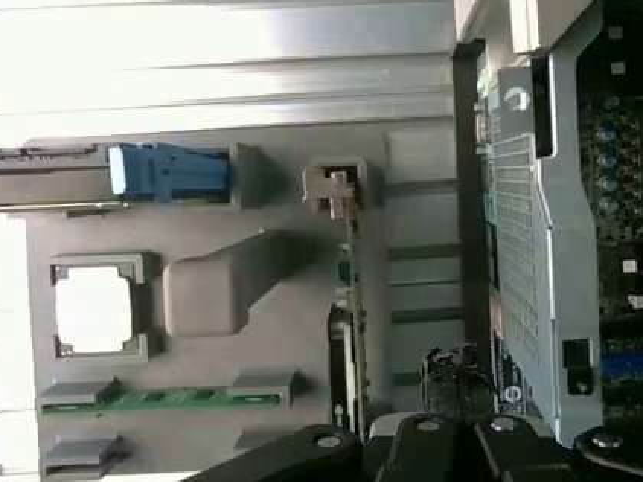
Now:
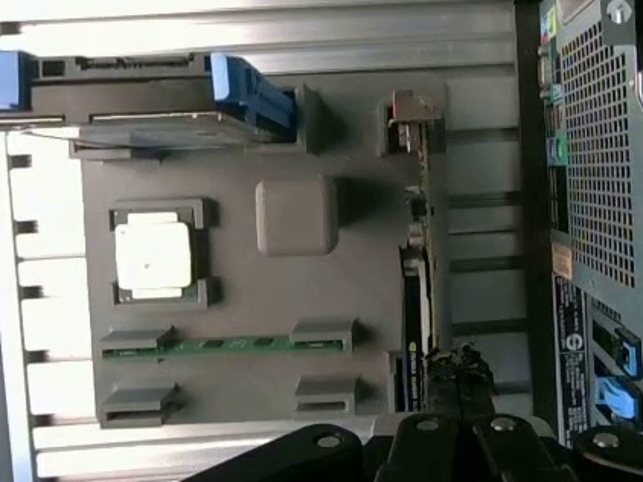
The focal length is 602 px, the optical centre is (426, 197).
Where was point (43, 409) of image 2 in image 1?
out of view
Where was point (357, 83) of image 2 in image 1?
[298, 137]
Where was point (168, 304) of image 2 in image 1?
[109, 357]
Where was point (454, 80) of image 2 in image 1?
[397, 132]
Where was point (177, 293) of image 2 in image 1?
[118, 347]
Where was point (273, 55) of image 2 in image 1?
[218, 108]
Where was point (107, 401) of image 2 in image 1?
[48, 455]
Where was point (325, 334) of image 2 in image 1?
[262, 389]
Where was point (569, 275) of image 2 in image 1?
[500, 333]
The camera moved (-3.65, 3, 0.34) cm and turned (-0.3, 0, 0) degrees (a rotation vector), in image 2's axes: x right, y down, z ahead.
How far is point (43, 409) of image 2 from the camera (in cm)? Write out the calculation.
In image 1: out of view, so can't triangulate
Estimated depth: about 36.5 cm
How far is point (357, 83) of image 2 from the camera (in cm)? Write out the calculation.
In image 1: (298, 137)
Lens distortion: small
Without the rotation = (298, 137) rotated by (0.3, 0, 0) degrees = (298, 134)
Parallax in x = 298 - 357 = -59 px
Pixels from centre = 298 - 426 = -128 px
Depth = (focal length * move right - pixels from centre * move ahead) / parallax = (602 * (-3.65) - (-128) * 0.34) / (-59) = (-2197.3 - (-43.52)) / (-59) = -2153.78 / (-59) = 36.5 cm
